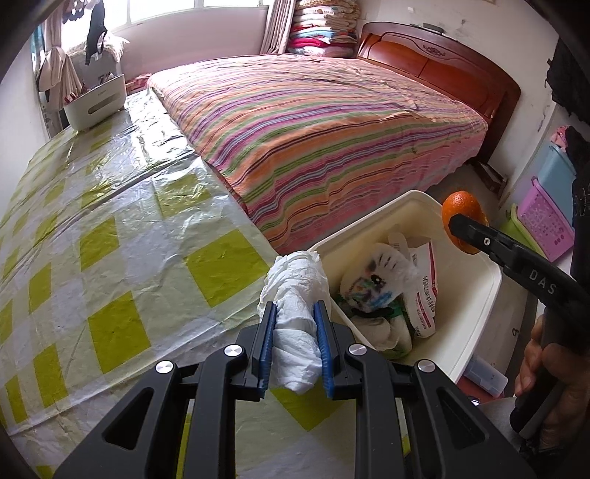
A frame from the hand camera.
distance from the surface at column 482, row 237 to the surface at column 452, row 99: 1.937 meters.
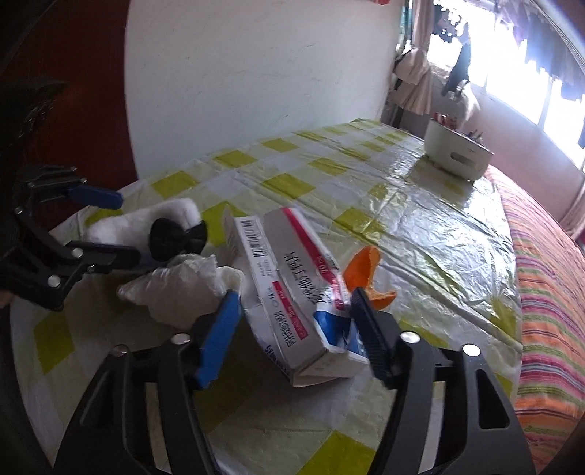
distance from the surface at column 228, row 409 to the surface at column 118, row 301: 0.132 meters.
